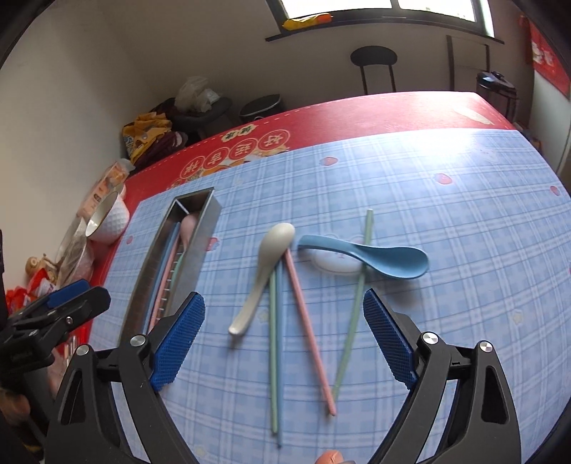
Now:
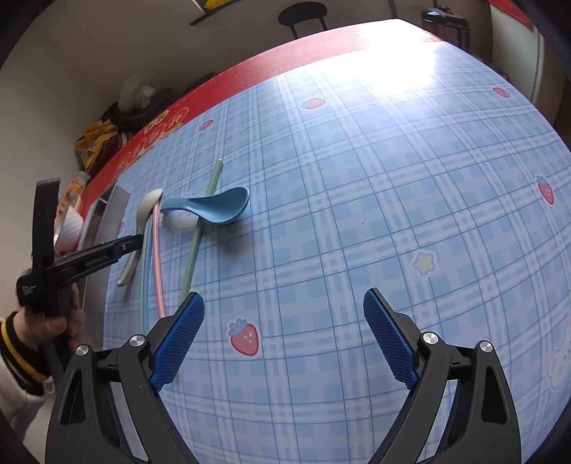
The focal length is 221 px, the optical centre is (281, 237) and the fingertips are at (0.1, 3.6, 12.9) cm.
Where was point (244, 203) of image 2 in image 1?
[423, 263]
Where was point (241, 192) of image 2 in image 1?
[415, 252]
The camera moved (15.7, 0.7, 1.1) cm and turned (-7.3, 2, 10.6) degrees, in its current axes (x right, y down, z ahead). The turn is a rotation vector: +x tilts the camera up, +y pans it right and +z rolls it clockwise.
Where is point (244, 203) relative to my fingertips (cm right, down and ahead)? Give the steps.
In image 1: (423, 263)
Lens distortion: too large to triangulate
Depth by eye ~ 16.6 cm
Right of the camera = (x - centre x) * depth / focal length = (244 - 281) * 16.6 / 221 = -2.8 cm
Down from the camera = (y - centre y) * depth / focal length = (203 - 237) * 16.6 / 221 = -2.6 cm
Offset = (right, down, depth) - fingertips = (-2.8, -2.6, 16.6) - (0.1, 3.6, 12.9) = (-2.9, -6.2, 3.7) cm
Between the fingers? no
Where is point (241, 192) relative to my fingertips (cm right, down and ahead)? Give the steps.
In image 1: (415, 252)
Lens distortion: too large to triangulate
Depth by eye ~ 17.7 cm
Right of the camera = (x - centre x) * depth / focal length = (241 - 281) * 17.7 / 221 = -3.2 cm
Down from the camera = (y - centre y) * depth / focal length = (192 - 237) * 17.7 / 221 = -3.6 cm
Offset = (right, down, depth) - fingertips = (-3.2, -3.6, 17.7) - (0.1, 3.6, 12.9) = (-3.3, -7.2, 4.8) cm
Between the fingers? no
